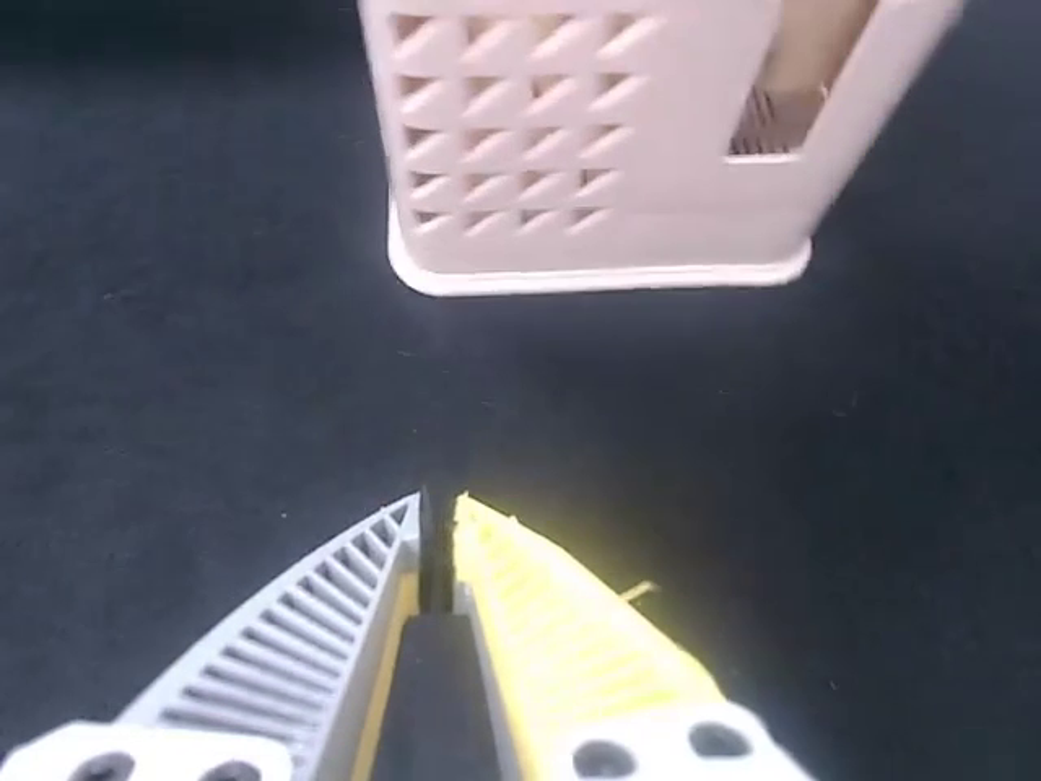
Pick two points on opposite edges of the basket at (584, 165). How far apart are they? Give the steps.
Physical size ≈ 13.4 cm
Edge pixels: (384, 148), (869, 148)
Size in pixels = 869 − 384 = 485 px
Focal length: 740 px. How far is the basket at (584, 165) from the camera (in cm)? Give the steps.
Depth = focal length × physical size / size in pixels = 740 × 13.4 / 485 = 20.4 cm
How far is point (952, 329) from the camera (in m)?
0.247
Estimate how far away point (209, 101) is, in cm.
29.4
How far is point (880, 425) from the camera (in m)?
0.229
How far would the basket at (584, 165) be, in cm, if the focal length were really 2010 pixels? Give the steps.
Depth = focal length × physical size / size in pixels = 2010 × 13.4 / 485 = 55.5 cm
